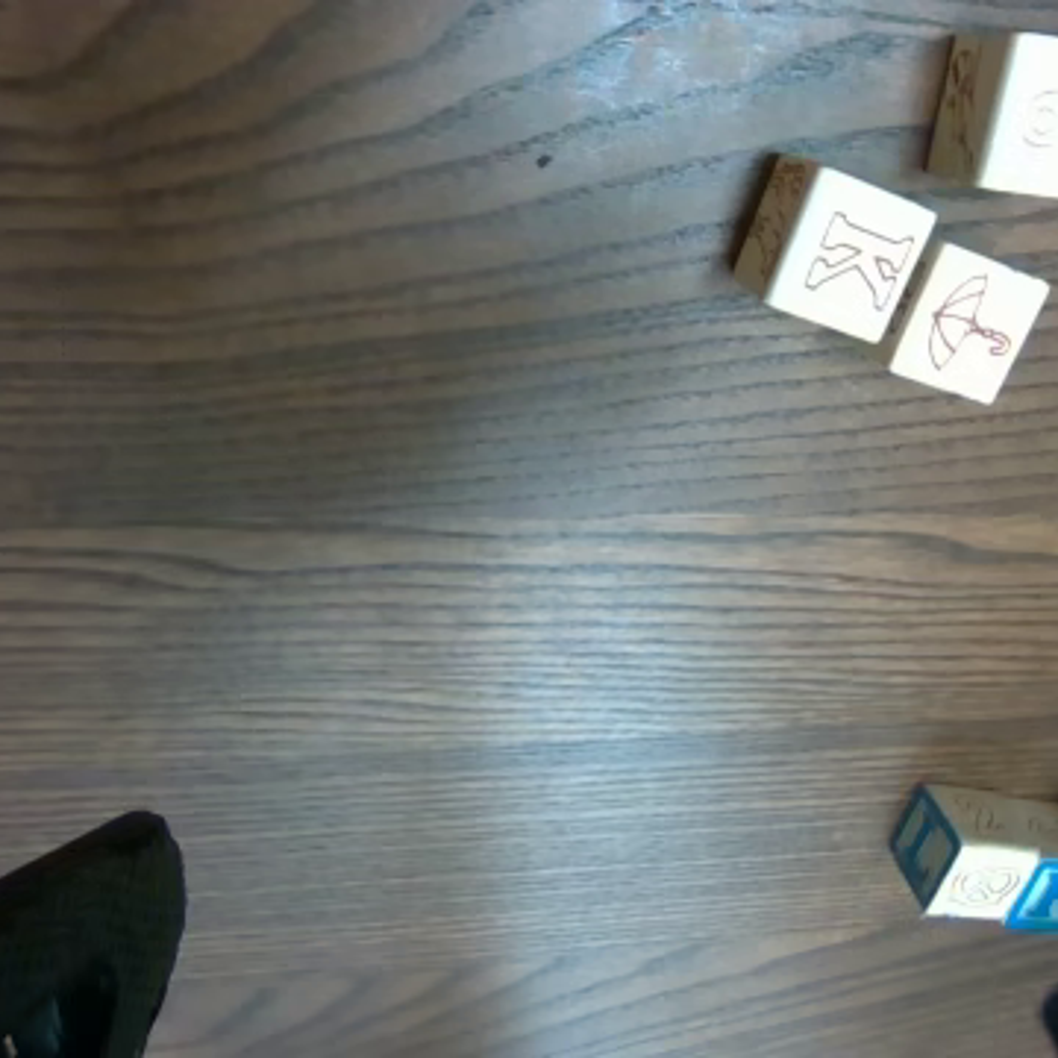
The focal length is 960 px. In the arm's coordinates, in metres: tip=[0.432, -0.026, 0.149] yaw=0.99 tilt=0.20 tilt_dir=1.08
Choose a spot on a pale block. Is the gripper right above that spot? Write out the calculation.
Pale block: at (1038, 89)
Going straight down, the gripper lands at: (538, 403)
Error right in the image ≈ 0.103 m
Error up in the image ≈ 0.071 m
Image right, in the arm's axes = (cos(yaw), sin(yaw)) = (cos(0.99), sin(0.99)) = (0.549, 0.836)
Image up, in the arm's axes = (-sin(yaw), cos(yaw)) = (-0.836, 0.549)
Move = error right × image right + error up × image up = 0.103 × (0.549, 0.836) + 0.071 × (-0.836, 0.549) = (-0.003, 0.125) m
Goal = tip + move = (0.432, -0.026) + (-0.003, 0.125) = (0.429, 0.099) m
Length of the move = √((-0.003)² + 0.125²) = 0.125 m
Lined up (within 0.02 m)? 0.125 ≥ 0.02, so no
